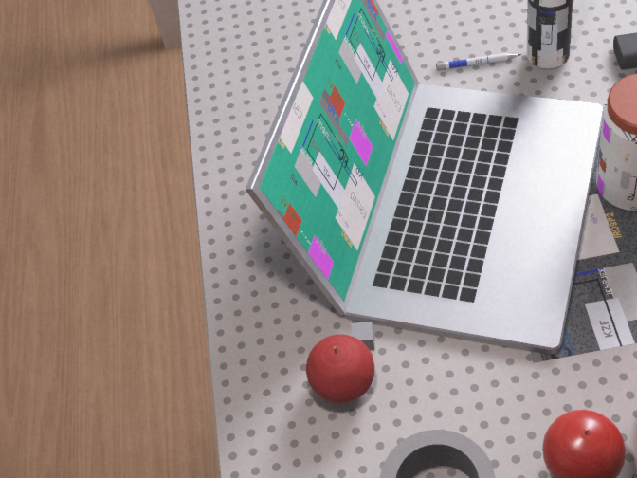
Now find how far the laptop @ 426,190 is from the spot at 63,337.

Straight line: 1.12 metres.

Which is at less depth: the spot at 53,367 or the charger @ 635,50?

That's the charger @ 635,50.

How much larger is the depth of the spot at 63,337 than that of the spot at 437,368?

Looks like 1.02 metres.

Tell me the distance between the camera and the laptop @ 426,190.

Somewhere near 1.19 metres.

